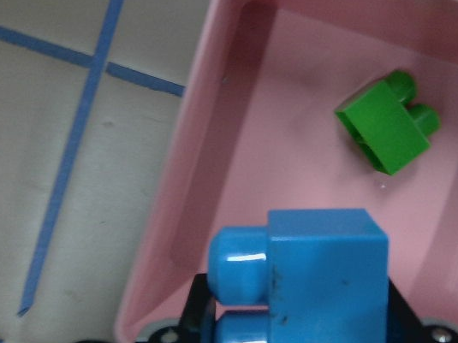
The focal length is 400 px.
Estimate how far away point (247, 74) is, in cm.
31.5
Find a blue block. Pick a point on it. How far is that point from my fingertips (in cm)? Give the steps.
Where the fingertips would meet: at (296, 289), depth ≈ 16.0 cm
Blue block: at (316, 265), depth ≈ 12.4 cm
Forward = object depth - fingertip depth = 12.4 - 16.0 = -3.6 cm
Right of the fingertips ≈ 0.3 cm
Down from the fingertips ≈ -2.0 cm
Distance = √(forward² + right² + down²) = √((-3.6)² + 0.3² + (-2.0)²) = 4.1 cm
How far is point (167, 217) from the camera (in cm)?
25.8
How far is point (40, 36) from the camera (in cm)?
30.4
